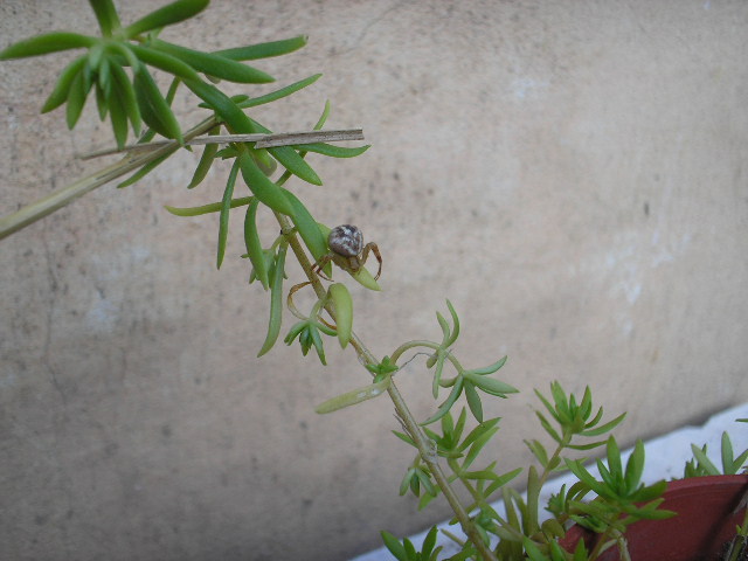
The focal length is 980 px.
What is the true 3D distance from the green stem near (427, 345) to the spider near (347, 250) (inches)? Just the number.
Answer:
1.3
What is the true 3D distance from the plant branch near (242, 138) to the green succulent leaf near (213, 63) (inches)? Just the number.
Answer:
0.5
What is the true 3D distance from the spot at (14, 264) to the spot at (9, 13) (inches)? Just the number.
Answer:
2.0
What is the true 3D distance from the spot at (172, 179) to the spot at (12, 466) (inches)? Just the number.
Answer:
2.9
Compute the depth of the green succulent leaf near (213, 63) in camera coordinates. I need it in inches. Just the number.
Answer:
5.7
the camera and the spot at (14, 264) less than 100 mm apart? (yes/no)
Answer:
No
